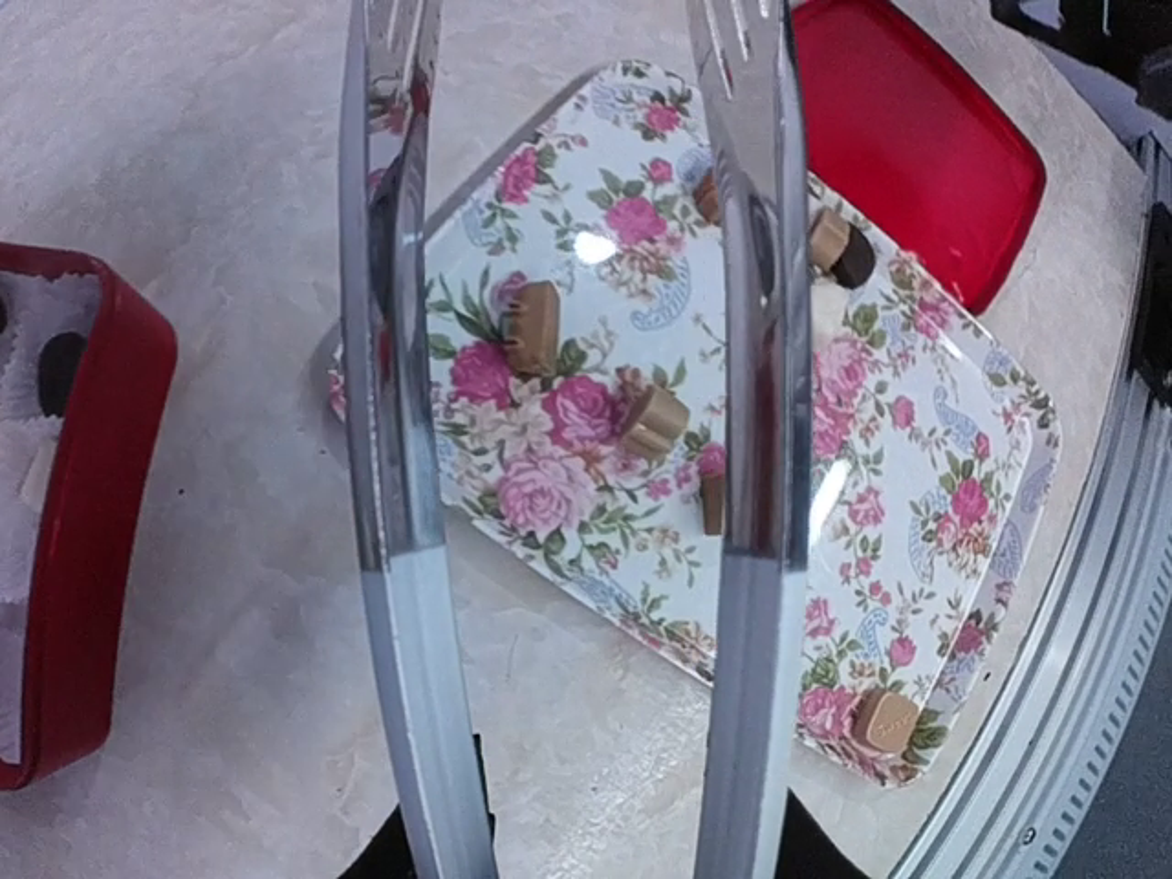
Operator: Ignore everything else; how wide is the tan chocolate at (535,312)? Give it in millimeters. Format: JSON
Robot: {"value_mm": 19}
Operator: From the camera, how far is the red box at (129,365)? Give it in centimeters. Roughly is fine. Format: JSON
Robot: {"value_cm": 18}
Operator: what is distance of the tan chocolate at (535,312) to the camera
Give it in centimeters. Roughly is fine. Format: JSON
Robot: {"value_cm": 22}
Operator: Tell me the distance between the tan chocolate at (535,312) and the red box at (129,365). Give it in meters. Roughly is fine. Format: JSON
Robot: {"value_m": 0.14}
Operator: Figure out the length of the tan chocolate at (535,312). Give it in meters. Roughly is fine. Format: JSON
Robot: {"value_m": 0.03}
